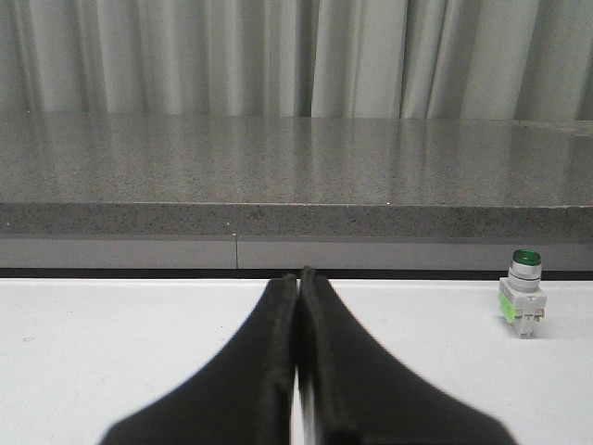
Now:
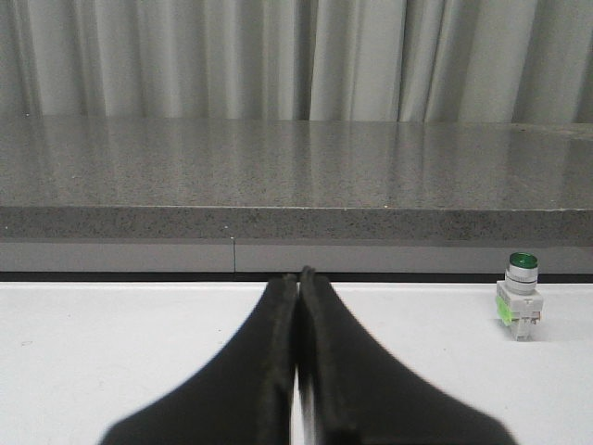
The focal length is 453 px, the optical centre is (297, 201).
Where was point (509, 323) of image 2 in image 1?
[512, 320]
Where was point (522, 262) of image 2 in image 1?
[525, 259]
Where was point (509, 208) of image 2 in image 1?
[512, 204]
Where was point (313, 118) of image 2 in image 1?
[315, 115]
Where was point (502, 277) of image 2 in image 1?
[505, 274]
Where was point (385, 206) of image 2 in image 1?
[388, 203]
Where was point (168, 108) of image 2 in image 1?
[169, 105]
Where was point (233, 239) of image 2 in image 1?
[234, 236]
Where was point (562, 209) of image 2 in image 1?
[566, 206]
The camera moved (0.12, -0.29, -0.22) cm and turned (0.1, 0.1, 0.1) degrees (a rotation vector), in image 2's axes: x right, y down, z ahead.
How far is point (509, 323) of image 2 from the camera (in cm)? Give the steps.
Match in image 1: (512, 320)
Lens distortion: small
Without the rotation = (512, 320) rotated by (-0.1, -0.1, -0.1) degrees = (511, 320)
Disparity in y = 320 − 323 = -3 px, too small to triangulate
Depth ≈ 43.9 cm
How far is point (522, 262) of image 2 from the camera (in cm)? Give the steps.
Match in image 1: (525, 259)
Lens distortion: small
Without the rotation = (525, 259) rotated by (-0.1, -0.1, -0.1) degrees = (524, 259)
Disparity in y = 259 − 262 = -3 px, too small to triangulate
Depth ≈ 42.3 cm
